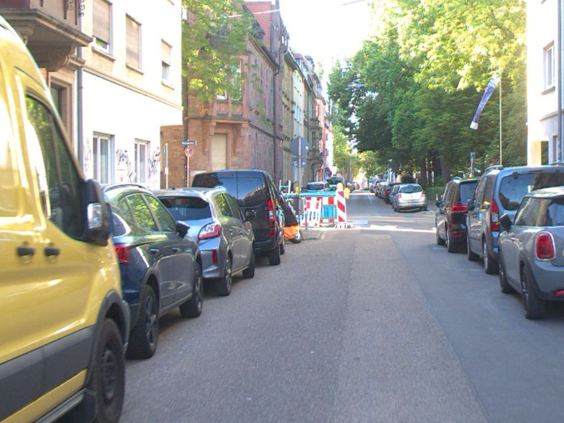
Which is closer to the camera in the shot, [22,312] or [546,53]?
[22,312]

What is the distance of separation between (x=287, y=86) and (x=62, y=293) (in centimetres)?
7396

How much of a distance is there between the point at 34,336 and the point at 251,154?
47942mm

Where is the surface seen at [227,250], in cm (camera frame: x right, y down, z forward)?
(-74, 51, 1272)

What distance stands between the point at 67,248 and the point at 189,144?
119 ft

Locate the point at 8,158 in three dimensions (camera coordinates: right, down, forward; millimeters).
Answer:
(-1271, -241, 4436)

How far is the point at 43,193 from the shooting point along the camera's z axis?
4.81 metres

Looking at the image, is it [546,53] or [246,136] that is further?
[246,136]

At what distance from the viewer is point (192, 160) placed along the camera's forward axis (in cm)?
4763

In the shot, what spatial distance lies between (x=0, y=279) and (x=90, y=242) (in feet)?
4.66

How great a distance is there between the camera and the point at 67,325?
510cm

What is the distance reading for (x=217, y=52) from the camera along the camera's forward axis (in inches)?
1722

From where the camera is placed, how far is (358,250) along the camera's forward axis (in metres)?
20.4

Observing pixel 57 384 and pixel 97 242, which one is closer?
pixel 57 384

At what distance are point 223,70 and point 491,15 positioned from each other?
39.5 ft

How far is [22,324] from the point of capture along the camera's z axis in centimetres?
438

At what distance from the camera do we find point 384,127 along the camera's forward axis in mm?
77875

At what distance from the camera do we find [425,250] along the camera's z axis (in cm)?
2072

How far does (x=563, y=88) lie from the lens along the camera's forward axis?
81.9ft

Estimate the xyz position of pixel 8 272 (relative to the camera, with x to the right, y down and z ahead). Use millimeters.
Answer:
(-1230, 260, 4313)

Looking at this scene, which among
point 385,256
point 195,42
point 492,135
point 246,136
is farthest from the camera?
point 492,135

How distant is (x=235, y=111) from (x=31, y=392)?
3861 cm

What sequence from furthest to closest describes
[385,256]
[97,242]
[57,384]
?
[385,256]
[97,242]
[57,384]
